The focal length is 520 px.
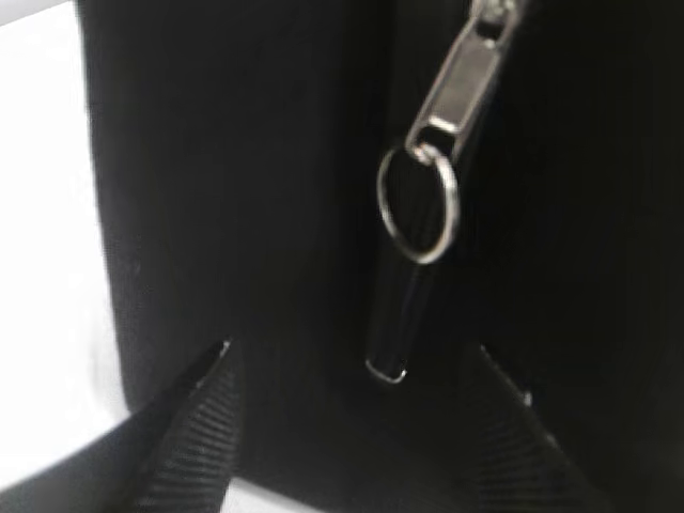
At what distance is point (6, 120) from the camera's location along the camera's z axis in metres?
0.26

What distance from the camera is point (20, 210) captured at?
228 mm

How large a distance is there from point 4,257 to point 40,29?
168 millimetres

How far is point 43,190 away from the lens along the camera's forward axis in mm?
236

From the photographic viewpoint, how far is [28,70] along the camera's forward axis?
0.28 m

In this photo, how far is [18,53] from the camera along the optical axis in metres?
0.29

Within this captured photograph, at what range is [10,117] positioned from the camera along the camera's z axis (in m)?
0.26

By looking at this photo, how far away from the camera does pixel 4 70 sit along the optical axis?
11.04 inches

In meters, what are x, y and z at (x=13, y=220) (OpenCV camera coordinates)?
(-0.140, -0.009, 0.223)

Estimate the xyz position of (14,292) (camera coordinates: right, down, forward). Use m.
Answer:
(-0.128, 0.019, 0.204)

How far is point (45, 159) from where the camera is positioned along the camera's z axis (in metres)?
0.25

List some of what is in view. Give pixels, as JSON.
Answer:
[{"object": "split ring", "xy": [418, 202]}, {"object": "zipper", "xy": [461, 80]}]
